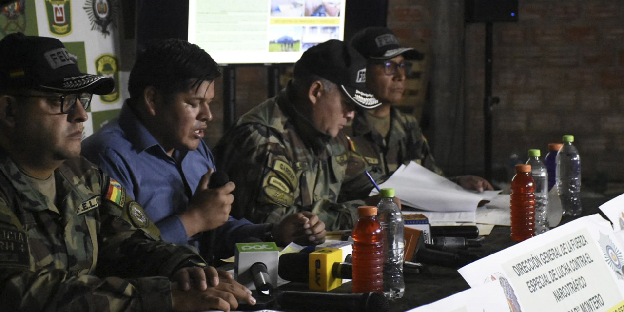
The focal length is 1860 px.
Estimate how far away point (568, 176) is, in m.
4.579
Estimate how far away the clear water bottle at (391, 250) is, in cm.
366.5
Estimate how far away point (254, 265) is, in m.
3.604
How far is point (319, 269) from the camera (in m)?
3.618
